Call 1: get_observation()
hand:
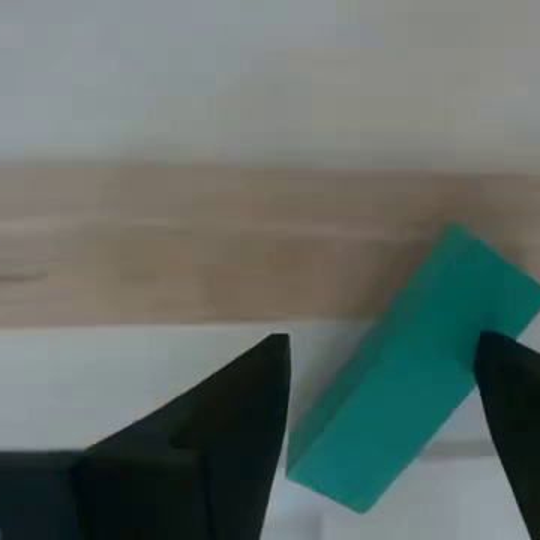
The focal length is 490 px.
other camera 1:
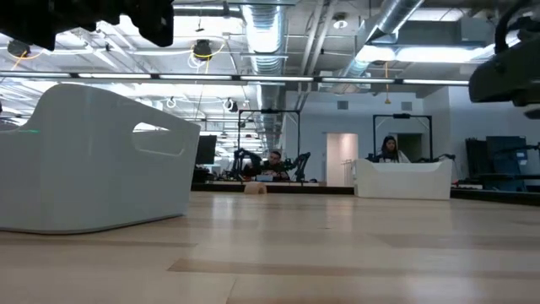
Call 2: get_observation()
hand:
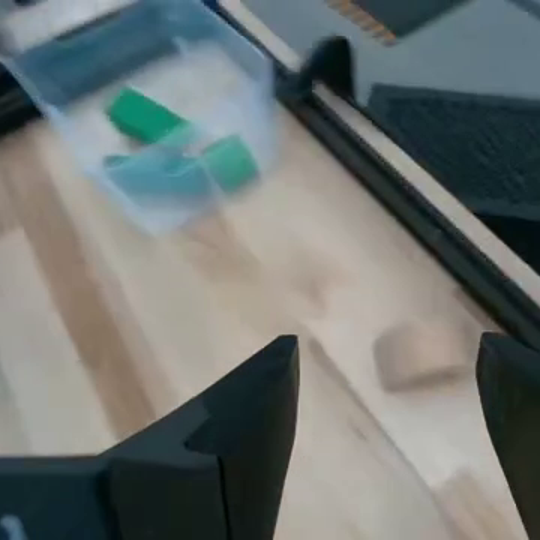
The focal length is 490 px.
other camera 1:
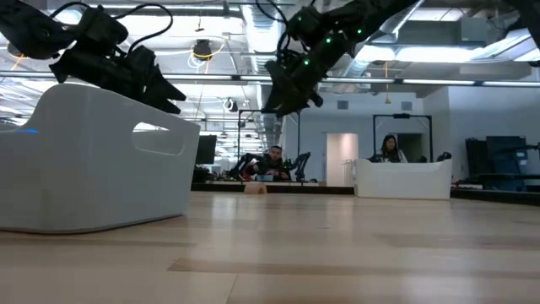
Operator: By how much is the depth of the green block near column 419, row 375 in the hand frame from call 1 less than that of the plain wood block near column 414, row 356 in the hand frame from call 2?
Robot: 18.2 cm.
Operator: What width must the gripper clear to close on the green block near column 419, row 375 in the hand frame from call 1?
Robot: 2.6 cm.
